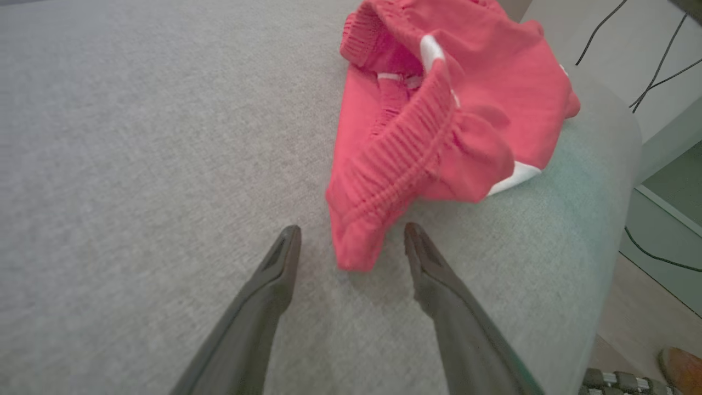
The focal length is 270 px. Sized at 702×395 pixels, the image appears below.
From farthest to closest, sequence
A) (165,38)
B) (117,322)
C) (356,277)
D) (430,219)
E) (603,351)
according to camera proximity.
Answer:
(603,351)
(165,38)
(430,219)
(356,277)
(117,322)

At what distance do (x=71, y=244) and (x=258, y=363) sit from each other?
79 mm

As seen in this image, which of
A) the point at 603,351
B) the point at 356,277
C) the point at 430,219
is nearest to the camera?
the point at 356,277

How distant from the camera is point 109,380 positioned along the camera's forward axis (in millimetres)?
71

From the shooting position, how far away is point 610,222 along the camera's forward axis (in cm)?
19.9

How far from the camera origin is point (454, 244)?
13.3 cm

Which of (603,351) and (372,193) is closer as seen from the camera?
(372,193)

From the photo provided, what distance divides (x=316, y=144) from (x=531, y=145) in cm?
13.1

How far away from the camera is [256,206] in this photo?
111 millimetres

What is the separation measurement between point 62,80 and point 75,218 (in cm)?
9.1

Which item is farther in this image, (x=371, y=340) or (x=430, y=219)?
(x=430, y=219)

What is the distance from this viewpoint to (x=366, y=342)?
0.097m

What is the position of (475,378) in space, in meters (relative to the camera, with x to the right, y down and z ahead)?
(0.026, 0.036, 0.055)

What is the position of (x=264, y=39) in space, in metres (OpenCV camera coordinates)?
(-0.063, -0.123, 0.191)

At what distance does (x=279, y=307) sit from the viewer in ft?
0.259

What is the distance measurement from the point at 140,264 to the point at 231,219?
33 millimetres

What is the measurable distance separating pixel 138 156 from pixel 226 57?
0.093 meters

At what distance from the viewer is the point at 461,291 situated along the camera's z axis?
73 mm

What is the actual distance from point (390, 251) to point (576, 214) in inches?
6.22

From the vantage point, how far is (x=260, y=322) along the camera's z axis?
0.067 metres

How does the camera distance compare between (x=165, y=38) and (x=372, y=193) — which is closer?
(x=372, y=193)

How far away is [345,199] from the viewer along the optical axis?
92mm

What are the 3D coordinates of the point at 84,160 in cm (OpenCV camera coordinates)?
(-10.8, -2.0, 10.3)
